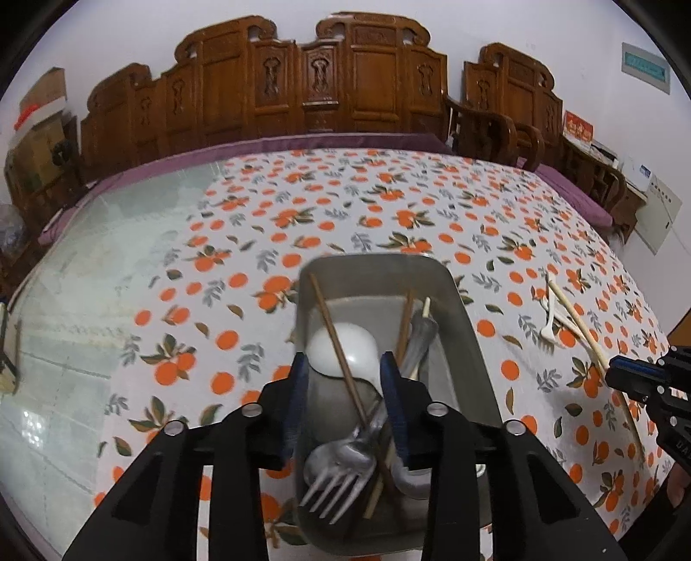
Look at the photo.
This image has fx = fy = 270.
white plastic cutlery visible = YES.
lens-to-metal fork distance = 0.14 m.
